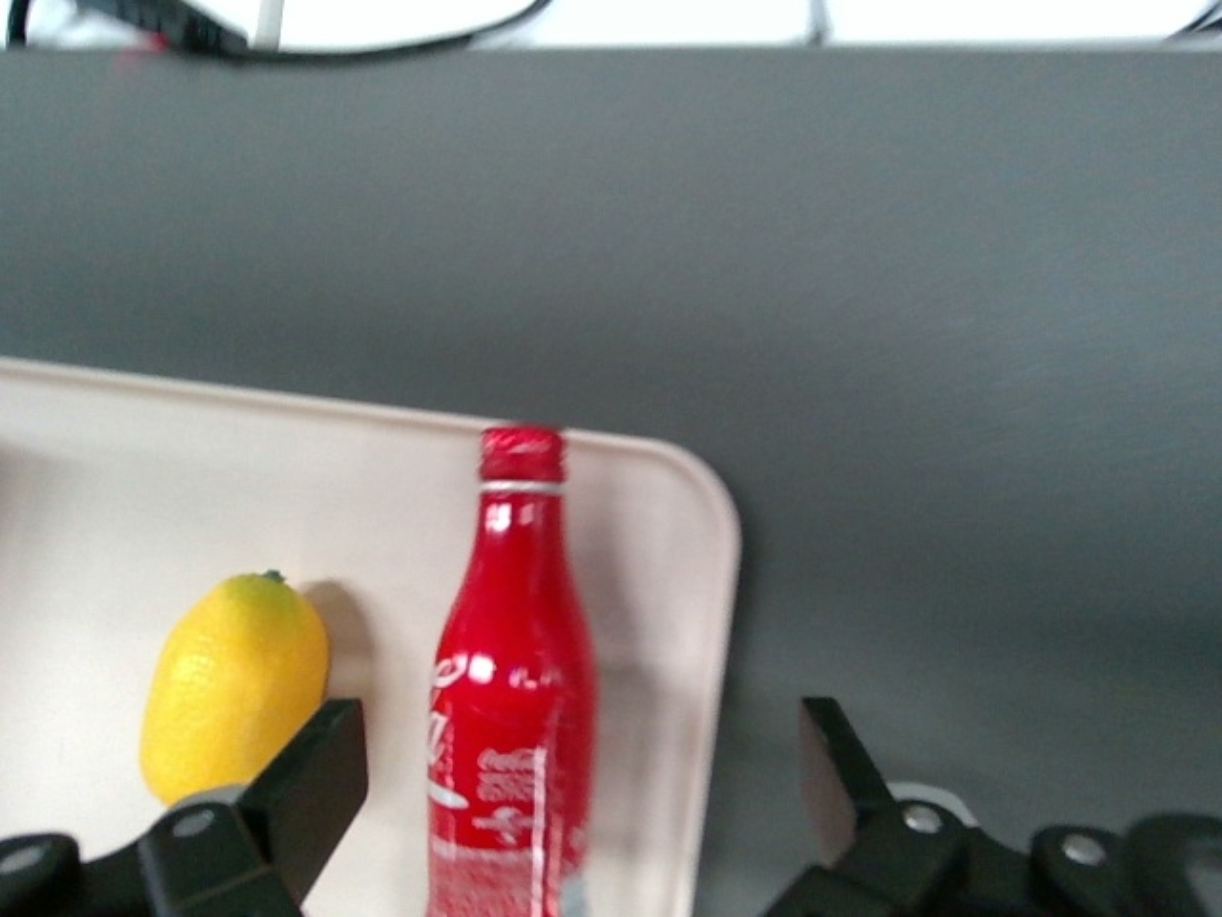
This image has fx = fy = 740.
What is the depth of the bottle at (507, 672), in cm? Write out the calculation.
Real size ≈ 4.8 cm
Edge pixels: (433, 669), (593, 676)
Size in pixels = √((593 − 433)² + (676 − 669)²) = 160 px
Depth = focal length × real size / size in pixels = 740 × 4.8 / 160 = 22.2 cm
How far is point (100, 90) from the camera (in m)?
0.331
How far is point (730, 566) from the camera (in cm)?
25.8
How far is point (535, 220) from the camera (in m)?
0.291
